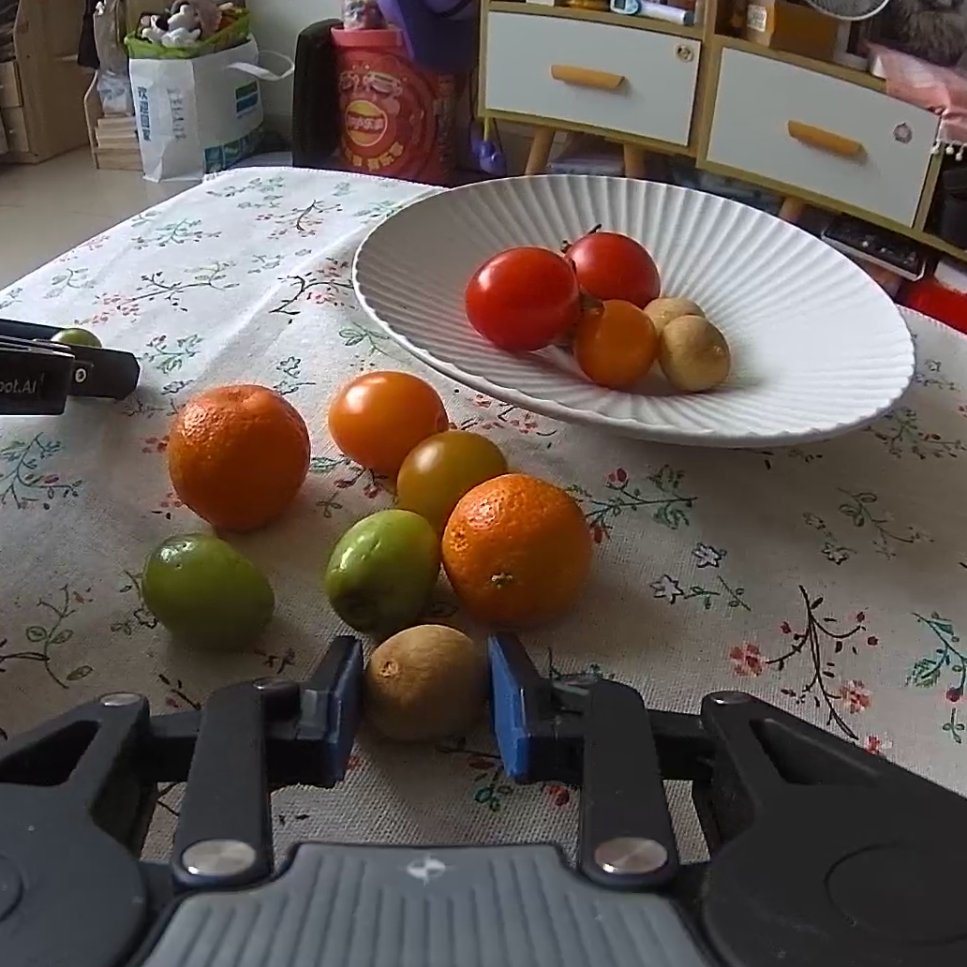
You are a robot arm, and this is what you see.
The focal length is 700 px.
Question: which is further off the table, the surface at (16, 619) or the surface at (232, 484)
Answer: the surface at (232, 484)

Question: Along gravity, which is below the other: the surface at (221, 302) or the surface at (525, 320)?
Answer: the surface at (221, 302)

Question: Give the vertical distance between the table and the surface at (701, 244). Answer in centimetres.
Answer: 3.0 cm

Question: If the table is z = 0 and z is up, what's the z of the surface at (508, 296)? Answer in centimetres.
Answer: 4.2 cm

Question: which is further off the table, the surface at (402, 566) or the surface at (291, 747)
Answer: the surface at (291, 747)

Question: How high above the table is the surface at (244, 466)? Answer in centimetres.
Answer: 2.5 cm

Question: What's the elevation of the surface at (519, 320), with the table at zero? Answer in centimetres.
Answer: 3.6 cm

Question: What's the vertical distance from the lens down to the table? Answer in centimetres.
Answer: 14.8 cm

